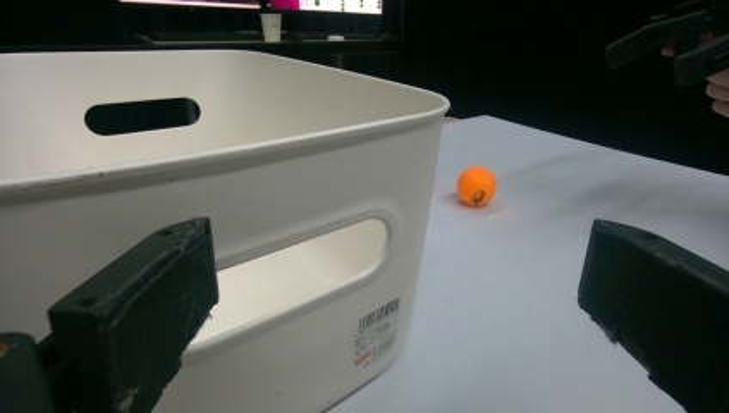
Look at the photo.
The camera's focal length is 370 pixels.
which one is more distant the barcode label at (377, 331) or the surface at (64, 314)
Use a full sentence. Of the barcode label at (377, 331) and the surface at (64, 314), the more distant from the viewpoint is the barcode label at (377, 331).
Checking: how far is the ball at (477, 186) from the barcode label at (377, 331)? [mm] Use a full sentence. The direct distance between the ball at (477, 186) and the barcode label at (377, 331) works out to 239 millimeters.
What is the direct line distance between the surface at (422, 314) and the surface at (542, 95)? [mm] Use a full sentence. The surface at (422, 314) and the surface at (542, 95) are 793 millimeters apart.
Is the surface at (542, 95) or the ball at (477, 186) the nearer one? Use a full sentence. Of the surface at (542, 95) and the ball at (477, 186), the camera is closer to the ball at (477, 186).
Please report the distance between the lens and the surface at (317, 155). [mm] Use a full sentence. Seen from the camera, the surface at (317, 155) lies at a depth of 127 millimeters.
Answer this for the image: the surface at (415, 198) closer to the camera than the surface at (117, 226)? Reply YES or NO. NO
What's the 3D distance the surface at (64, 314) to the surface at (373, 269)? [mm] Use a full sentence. As the crow flies, the surface at (64, 314) to the surface at (373, 269) is 128 millimeters.
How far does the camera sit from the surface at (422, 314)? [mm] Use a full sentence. From the lens, the surface at (422, 314) is about 264 millimeters away.
